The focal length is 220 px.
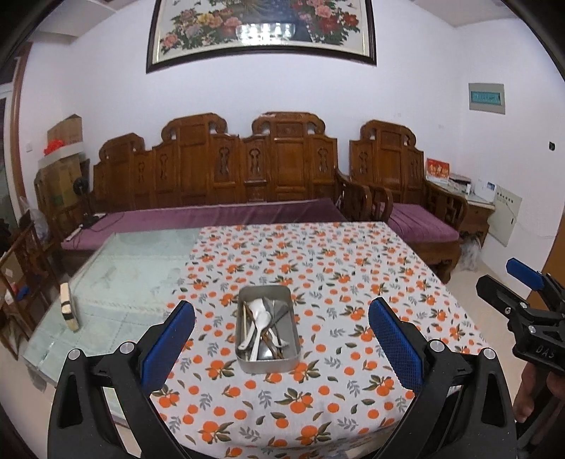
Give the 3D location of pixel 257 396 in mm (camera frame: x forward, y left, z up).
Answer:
(320, 45, -284)

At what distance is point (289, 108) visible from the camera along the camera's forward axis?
1.35 metres

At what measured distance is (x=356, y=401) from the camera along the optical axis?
0.987ft

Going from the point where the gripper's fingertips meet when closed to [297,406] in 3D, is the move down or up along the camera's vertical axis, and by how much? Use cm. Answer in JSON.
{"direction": "down", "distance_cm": 26.0}

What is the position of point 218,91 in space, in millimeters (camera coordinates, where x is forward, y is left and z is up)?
(1254, 465, 1079)

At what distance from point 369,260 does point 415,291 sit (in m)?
0.20

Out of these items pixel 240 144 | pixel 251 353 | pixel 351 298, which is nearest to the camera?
pixel 251 353

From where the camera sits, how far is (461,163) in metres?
1.48

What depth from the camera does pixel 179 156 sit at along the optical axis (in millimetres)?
1405

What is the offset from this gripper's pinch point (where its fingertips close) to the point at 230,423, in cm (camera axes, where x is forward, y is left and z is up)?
(13.6, 8.8, -28.0)

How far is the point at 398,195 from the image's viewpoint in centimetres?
155.8

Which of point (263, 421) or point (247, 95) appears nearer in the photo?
point (263, 421)

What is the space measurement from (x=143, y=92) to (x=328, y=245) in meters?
1.79

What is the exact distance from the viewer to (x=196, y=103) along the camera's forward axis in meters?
1.28

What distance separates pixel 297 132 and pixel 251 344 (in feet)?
4.63

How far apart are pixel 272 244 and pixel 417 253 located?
2.931 ft

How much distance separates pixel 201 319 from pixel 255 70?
158.8cm

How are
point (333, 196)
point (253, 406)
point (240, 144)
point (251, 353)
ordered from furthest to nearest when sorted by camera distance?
point (333, 196), point (240, 144), point (251, 353), point (253, 406)

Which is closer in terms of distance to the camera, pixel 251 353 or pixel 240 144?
pixel 251 353

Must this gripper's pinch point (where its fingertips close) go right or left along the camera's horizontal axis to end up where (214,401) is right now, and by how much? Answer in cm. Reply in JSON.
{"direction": "left", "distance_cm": 12.3}

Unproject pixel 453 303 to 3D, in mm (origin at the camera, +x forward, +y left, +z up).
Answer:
(484, -518, -192)

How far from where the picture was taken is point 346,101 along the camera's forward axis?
133.3 centimetres

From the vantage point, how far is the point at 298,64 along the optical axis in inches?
46.85

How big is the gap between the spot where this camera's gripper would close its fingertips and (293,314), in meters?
0.35

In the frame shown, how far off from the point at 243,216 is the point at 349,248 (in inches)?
29.03

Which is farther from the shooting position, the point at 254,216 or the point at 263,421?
the point at 254,216

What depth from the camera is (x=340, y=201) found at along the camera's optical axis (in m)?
1.39
